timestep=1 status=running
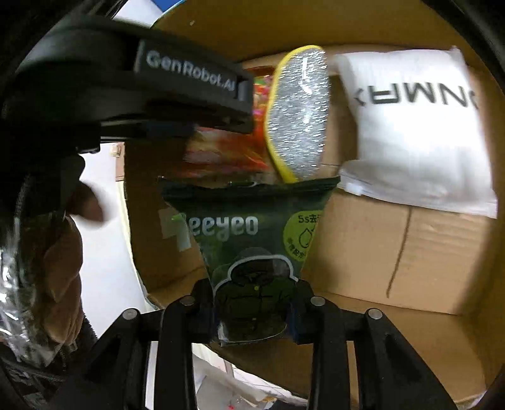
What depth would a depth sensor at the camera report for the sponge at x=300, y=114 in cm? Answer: The sponge at x=300, y=114 sits about 11.5 cm away.
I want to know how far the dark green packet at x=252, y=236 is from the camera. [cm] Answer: Roughly 7.3 cm.
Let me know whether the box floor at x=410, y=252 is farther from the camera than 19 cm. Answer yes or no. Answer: no
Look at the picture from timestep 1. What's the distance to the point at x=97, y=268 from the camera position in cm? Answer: That's 41.7 cm.
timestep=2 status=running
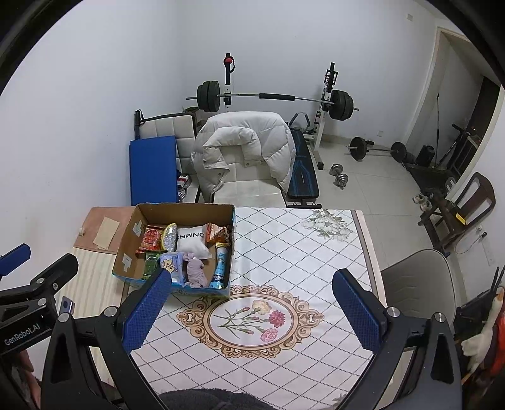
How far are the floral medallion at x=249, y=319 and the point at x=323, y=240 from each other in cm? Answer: My estimate is 36.8 cm.
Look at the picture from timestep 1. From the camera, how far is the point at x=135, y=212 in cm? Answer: Close to 15.5 cm.
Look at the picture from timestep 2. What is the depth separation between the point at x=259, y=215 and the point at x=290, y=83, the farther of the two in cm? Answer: Looks like 107.2 cm.
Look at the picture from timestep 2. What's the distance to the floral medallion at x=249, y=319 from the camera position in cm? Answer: I'd say 49.5 cm.
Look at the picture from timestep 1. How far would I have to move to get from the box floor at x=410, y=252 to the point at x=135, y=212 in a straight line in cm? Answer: Roughly 24.8 cm in a straight line.
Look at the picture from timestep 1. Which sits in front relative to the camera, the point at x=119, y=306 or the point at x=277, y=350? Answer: I'd say the point at x=277, y=350.
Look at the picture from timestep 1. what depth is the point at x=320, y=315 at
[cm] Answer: 6.7 cm or so.
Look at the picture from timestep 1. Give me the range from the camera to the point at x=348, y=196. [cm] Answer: Looks like 15.0 cm.
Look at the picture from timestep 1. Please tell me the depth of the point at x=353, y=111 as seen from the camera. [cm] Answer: Approximately 10.1 cm.
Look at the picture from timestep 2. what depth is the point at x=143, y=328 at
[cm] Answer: Approximately 7.4 cm.
